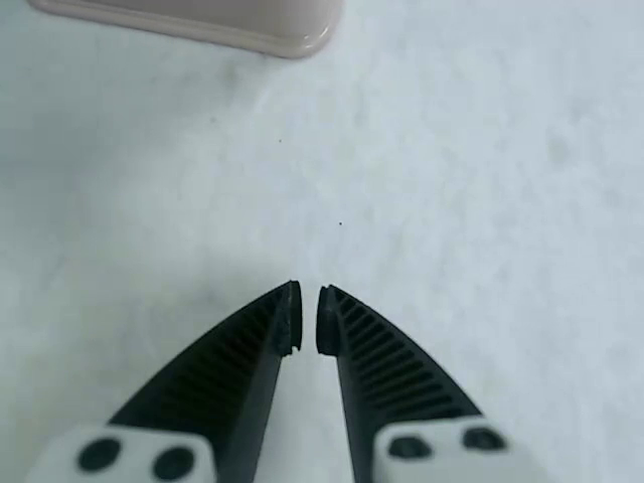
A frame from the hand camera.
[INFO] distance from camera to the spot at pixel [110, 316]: 15.8 cm
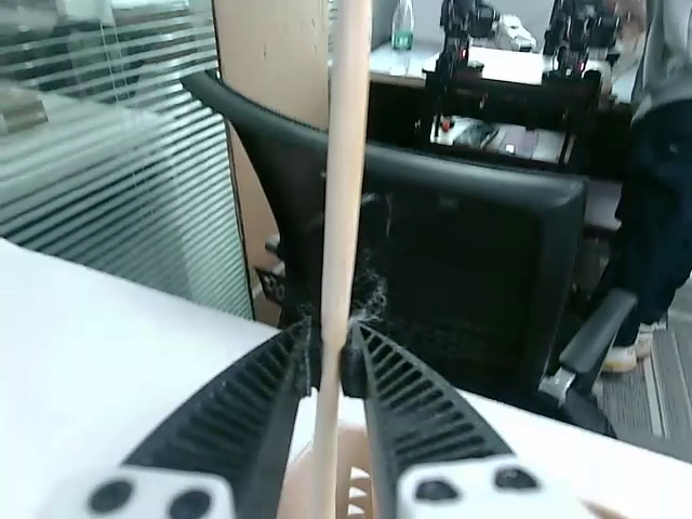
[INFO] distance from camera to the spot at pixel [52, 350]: 42.8 cm
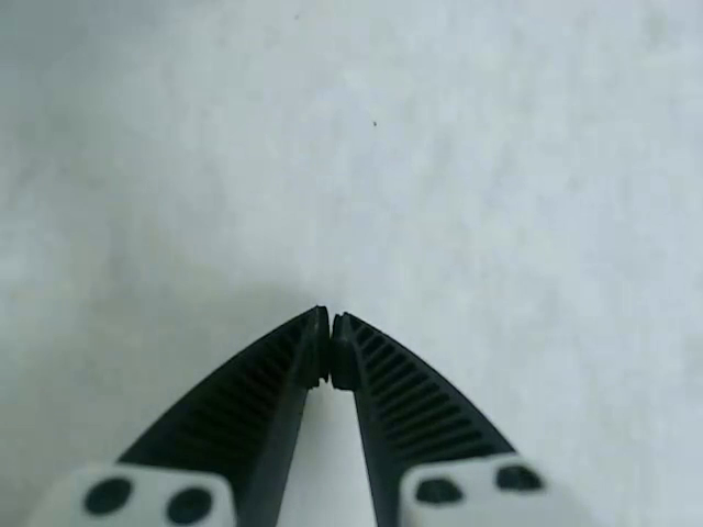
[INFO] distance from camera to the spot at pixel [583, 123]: 14.9 cm
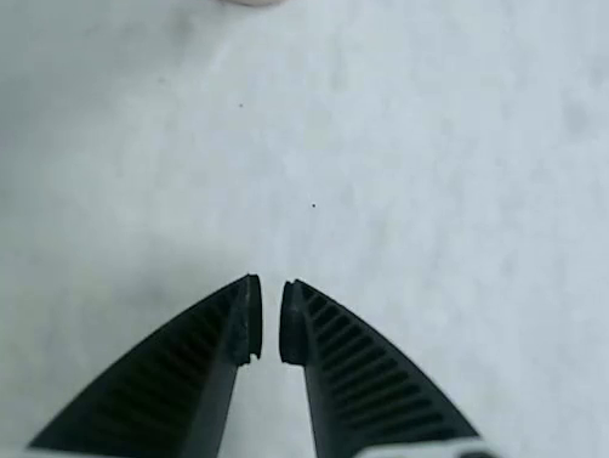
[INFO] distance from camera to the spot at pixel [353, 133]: 17.8 cm
